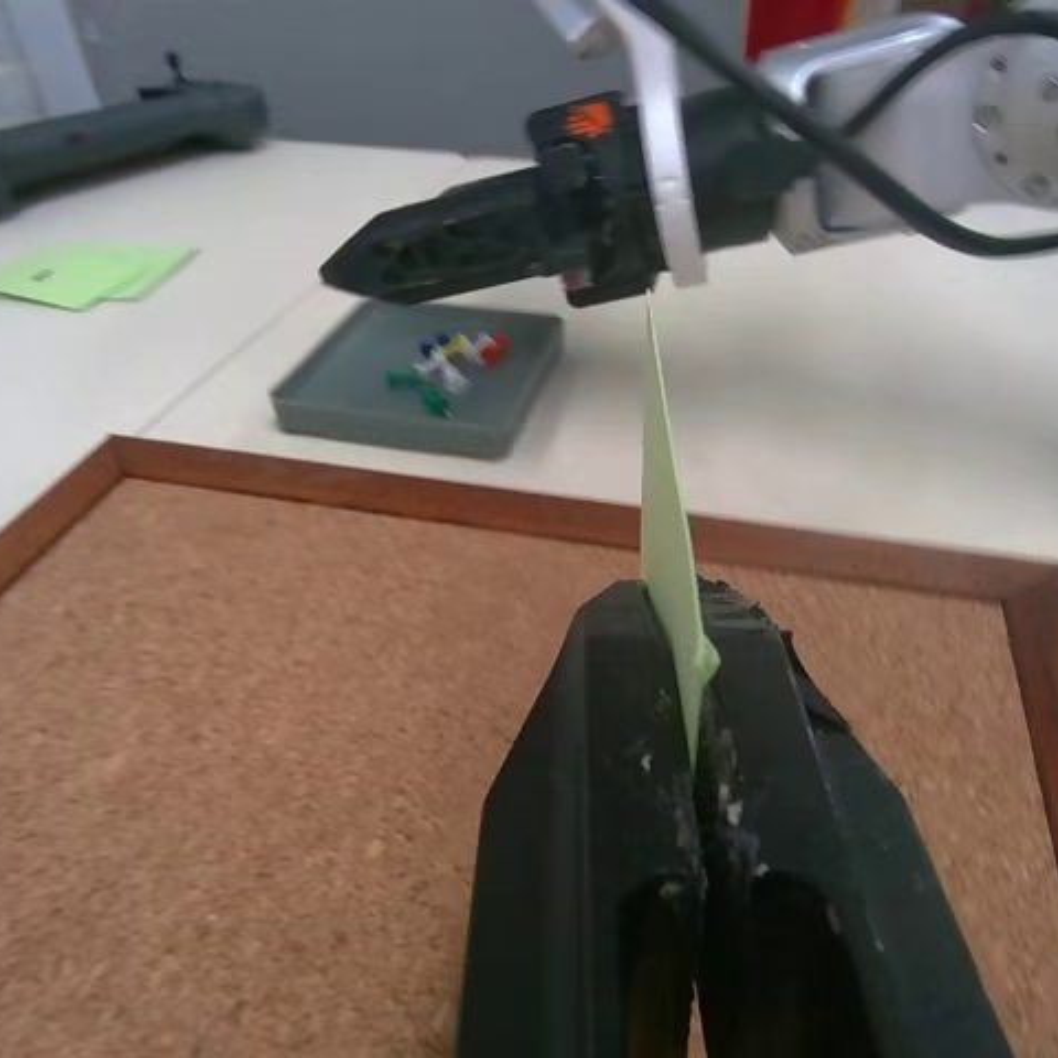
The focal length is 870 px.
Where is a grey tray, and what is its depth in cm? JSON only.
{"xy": [336, 395], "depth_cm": 31.9}
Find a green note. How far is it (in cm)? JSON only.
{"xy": [699, 666], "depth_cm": 7.0}
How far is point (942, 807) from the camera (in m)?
0.176
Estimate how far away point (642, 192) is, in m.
0.251
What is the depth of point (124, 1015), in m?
0.145
